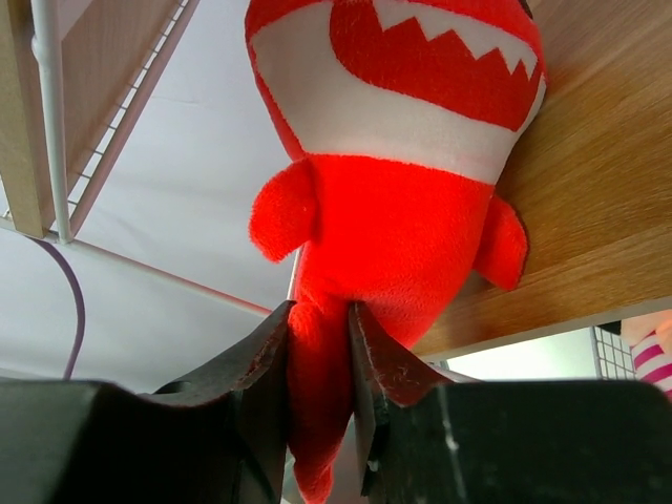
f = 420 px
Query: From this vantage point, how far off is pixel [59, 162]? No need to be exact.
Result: Around 0.10m
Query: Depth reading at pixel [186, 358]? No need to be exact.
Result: Around 0.55m
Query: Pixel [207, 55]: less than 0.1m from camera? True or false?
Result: False
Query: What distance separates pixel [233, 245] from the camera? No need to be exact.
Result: Around 0.47m
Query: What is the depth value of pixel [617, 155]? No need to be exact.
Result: Around 0.14m
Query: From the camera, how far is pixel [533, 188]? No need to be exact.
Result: Around 0.17m
